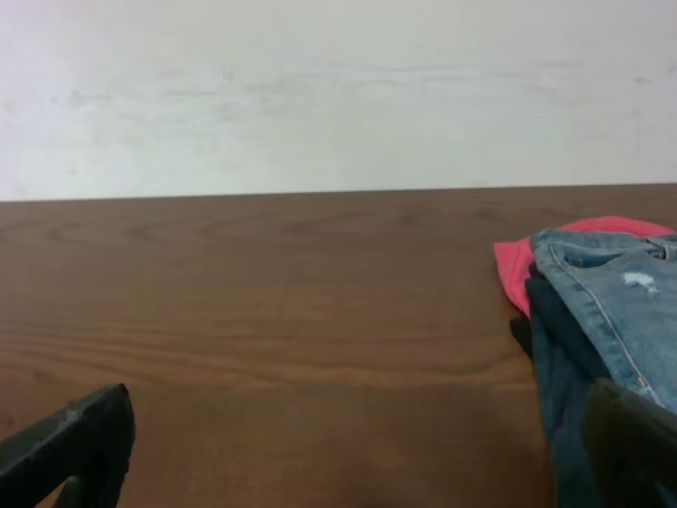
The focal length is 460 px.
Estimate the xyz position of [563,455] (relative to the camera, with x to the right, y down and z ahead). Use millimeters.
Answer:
(127, 113, 252)

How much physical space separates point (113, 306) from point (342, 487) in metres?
0.287

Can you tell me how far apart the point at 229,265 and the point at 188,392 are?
0.173m

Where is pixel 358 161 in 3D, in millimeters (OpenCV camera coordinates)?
(27, -121, 600)

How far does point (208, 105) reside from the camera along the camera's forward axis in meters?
0.586

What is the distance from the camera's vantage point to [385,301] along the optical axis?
40.8 centimetres

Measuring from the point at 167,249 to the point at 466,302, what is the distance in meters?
0.333

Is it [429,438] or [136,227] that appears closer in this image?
[429,438]

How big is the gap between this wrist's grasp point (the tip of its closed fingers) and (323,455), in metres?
0.204

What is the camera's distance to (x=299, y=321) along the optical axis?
1.293 ft

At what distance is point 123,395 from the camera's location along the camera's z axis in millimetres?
93

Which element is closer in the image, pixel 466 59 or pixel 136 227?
pixel 466 59

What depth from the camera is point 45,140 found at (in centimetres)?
63.7

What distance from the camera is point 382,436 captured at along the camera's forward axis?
0.287 m

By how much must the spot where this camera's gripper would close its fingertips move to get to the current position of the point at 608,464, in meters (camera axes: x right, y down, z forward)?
(0.048, 0.005, -0.011)

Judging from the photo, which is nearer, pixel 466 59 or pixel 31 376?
pixel 31 376

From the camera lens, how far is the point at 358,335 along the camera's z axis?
0.371 metres

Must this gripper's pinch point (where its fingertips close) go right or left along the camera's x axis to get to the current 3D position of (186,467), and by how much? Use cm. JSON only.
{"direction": "left", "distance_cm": 9.5}

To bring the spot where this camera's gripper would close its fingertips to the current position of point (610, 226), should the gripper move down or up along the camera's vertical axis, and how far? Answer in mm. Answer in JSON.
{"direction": "up", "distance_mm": 62}

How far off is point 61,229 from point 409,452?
0.531 metres

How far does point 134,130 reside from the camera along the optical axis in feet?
2.018

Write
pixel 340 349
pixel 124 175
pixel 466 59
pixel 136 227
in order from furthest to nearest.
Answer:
pixel 124 175 > pixel 136 227 > pixel 466 59 > pixel 340 349

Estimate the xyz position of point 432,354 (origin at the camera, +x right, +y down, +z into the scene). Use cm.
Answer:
(7.1, 7.6, 34.5)

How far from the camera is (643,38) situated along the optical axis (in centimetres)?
49.4

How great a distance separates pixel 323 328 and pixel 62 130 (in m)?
0.493

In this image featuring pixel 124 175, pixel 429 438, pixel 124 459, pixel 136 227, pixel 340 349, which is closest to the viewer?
pixel 124 459

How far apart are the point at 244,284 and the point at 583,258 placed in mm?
303
